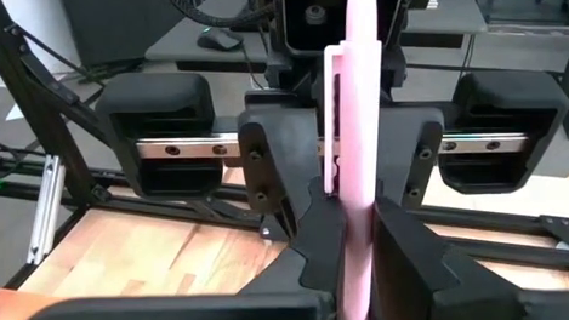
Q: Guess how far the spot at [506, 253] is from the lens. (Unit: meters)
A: 0.493
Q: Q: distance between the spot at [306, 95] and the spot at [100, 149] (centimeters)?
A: 64.1
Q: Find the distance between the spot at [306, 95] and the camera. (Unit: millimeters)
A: 171
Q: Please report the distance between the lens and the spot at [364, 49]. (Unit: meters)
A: 0.095
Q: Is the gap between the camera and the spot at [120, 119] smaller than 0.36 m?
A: Yes
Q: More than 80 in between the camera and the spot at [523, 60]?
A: Yes
